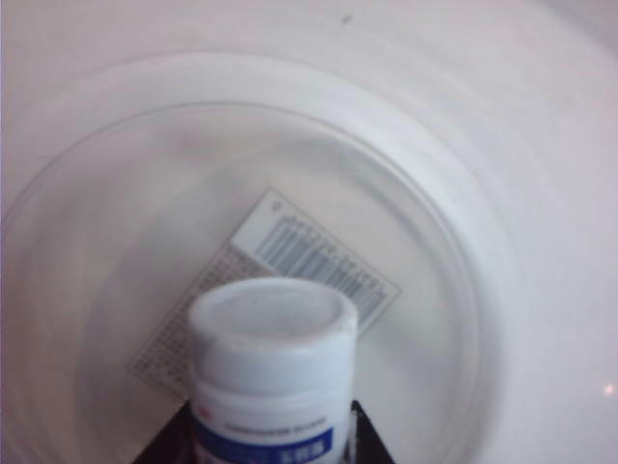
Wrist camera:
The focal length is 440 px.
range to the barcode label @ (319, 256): 11.6cm
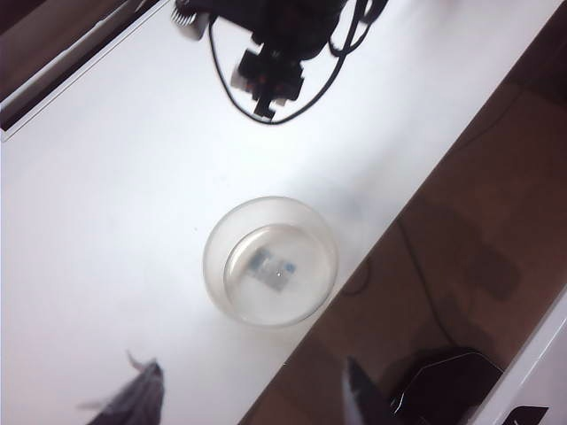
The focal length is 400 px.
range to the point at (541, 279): 120.0cm
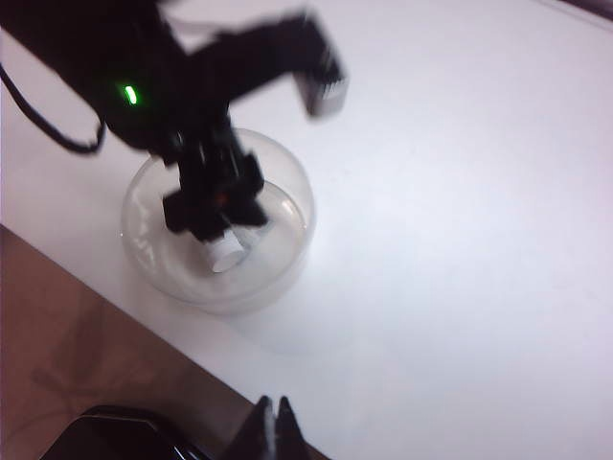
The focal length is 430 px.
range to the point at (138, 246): 41.7cm
